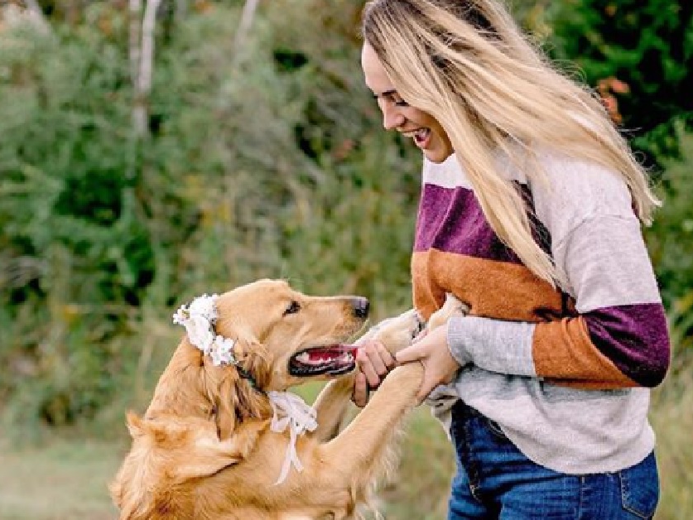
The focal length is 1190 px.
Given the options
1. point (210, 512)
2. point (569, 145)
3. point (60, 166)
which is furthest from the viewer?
point (60, 166)

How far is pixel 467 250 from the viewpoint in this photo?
273 cm

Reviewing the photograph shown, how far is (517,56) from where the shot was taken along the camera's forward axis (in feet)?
8.96

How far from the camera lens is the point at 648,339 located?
2430 millimetres

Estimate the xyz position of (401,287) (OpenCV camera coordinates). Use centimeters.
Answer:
(36, 18, 797)

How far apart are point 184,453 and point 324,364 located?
57 centimetres

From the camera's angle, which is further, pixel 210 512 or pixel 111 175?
pixel 111 175

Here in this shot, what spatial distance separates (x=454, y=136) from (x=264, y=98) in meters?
6.87

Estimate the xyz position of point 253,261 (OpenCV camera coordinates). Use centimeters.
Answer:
(-70, 1, 894)

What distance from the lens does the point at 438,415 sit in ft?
9.97

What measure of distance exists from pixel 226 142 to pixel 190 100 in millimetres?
821

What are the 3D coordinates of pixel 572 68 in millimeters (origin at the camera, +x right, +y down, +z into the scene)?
(1331, -1129, 7071)

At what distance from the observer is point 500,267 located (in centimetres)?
266

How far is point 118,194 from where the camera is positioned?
10.1 m

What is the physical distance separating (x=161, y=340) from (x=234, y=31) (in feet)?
9.34

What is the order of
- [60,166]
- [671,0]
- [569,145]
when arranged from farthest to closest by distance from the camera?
[60,166]
[671,0]
[569,145]

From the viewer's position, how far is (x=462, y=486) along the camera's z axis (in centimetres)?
302

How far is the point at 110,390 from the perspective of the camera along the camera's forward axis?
935cm

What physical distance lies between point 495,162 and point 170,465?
145cm

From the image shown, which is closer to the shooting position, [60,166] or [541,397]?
[541,397]

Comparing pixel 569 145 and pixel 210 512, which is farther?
pixel 210 512

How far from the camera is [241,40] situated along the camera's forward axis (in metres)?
9.81

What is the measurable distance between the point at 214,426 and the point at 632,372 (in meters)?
1.53
